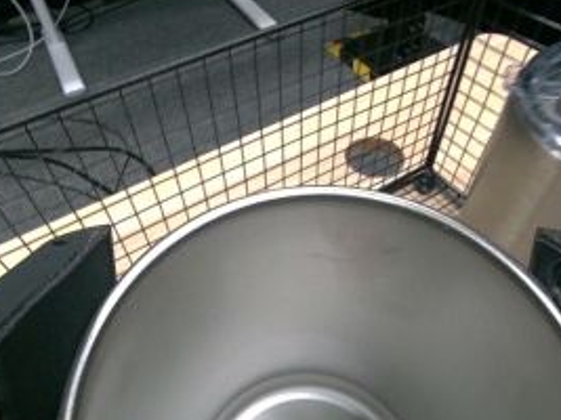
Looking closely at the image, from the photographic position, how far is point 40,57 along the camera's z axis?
5.386 feet

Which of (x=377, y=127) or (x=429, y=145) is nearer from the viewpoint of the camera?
(x=429, y=145)

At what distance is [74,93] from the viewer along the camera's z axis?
1479 mm

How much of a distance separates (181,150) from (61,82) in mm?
529

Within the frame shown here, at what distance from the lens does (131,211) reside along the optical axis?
35.3cm

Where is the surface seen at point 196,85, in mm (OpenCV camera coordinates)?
(-277, -412, 1521)

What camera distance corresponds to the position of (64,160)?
1258mm

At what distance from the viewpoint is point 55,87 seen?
1.518 metres

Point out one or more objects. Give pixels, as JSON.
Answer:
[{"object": "basket mesh", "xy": [154, 131]}]

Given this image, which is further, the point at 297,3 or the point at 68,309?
the point at 297,3

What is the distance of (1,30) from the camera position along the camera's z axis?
1724 mm

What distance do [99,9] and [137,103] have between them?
69.3 cm

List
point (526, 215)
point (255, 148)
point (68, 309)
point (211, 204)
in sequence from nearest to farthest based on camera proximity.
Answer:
point (68, 309) → point (526, 215) → point (211, 204) → point (255, 148)

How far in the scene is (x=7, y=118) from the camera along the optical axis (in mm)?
1420

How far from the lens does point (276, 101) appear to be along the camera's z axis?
1452 millimetres

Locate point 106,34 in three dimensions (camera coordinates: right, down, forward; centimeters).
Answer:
(-66.6, -67.0, 176.1)

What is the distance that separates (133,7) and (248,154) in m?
1.810
